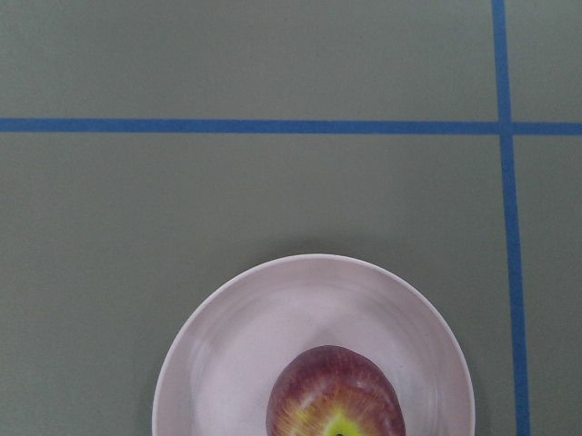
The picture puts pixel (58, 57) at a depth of 0.300 m.
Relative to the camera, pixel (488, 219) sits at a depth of 0.305 m.
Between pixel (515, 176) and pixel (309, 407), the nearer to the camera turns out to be pixel (309, 407).
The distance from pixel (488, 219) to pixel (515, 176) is 0.038 m.
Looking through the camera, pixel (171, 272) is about 0.290 m away.
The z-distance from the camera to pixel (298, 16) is 0.312 m.
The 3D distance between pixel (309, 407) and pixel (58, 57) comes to 0.287 m.
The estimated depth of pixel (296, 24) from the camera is 0.311 m.
